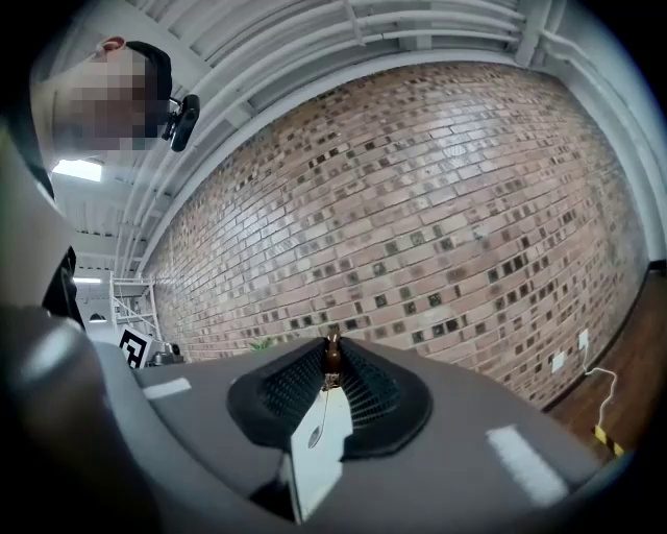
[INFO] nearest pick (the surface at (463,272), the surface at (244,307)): the surface at (463,272)
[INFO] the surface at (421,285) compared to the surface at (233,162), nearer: the surface at (421,285)
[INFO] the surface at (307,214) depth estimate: 70.4 cm
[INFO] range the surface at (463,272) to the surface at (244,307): 105.7 cm
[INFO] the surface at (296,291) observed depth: 69.9 cm
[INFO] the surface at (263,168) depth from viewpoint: 82.6 cm
